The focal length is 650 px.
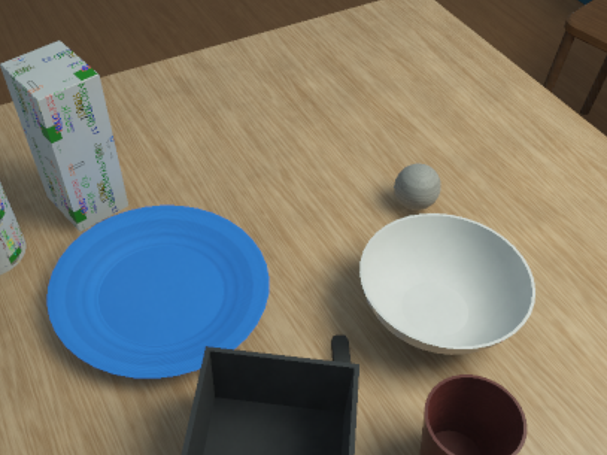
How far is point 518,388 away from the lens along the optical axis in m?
0.665

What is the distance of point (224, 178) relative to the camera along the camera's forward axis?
0.860 meters

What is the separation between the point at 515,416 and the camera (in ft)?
1.833

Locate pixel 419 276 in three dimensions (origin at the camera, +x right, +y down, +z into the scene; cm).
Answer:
(13.3, 5.8, 75.4)

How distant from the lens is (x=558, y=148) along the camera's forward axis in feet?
3.065

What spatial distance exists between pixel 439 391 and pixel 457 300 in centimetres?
18.3

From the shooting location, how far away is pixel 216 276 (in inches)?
29.15

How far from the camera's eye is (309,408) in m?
0.631

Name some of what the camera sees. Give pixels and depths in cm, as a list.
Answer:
- plate (157, 291): 72.1 cm
- bin (269, 452): 59.7 cm
- bowl (446, 284): 75.0 cm

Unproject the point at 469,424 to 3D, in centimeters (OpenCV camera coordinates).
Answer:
(15.8, 18.8, 61.0)

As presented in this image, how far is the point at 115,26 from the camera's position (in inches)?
98.04

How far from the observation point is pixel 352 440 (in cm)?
52.0
